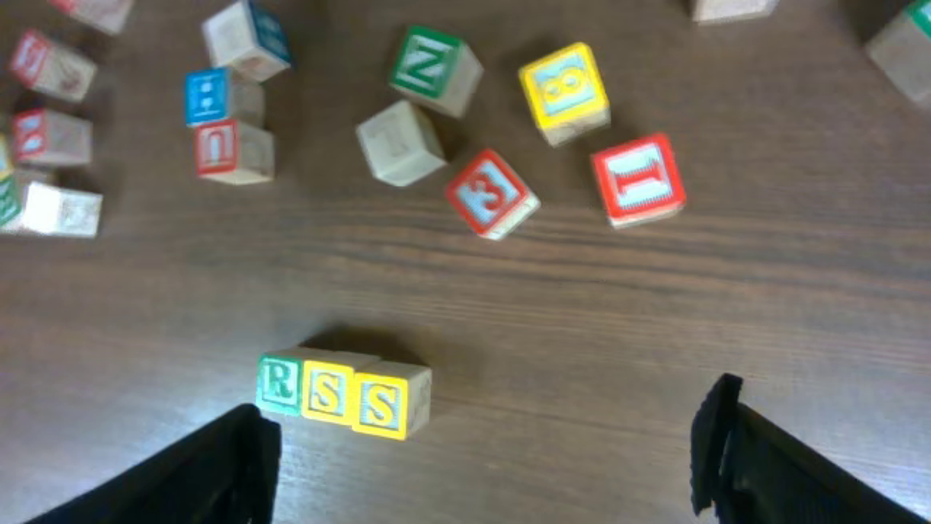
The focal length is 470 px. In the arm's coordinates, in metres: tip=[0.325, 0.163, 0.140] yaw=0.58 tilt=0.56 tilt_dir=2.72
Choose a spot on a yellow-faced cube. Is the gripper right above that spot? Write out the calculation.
Yellow-faced cube: pixel (563, 88)
Spot straight below the gripper: (557, 340)
Offset right in the image ≈ 0.007 m
Offset up in the image ≈ 0.115 m
Image right, in the arm's axes = (cos(yaw), sin(yaw)) = (cos(0.58), sin(0.58)) = (0.836, 0.548)
Image up, in the arm's axes = (-sin(yaw), cos(yaw)) = (-0.548, 0.836)
Move = offset right × image right + offset up × image up = 0.007 × (0.836, 0.548) + 0.115 × (-0.548, 0.836) = (-0.057, 0.100) m
Target = tip + move = (0.325, 0.163) + (-0.057, 0.100) = (0.268, 0.263) m
Distance to move = √((-0.057)² + 0.100²) = 0.115 m
Lined up (within 0.02 m)? 0.115 ≥ 0.02, so no
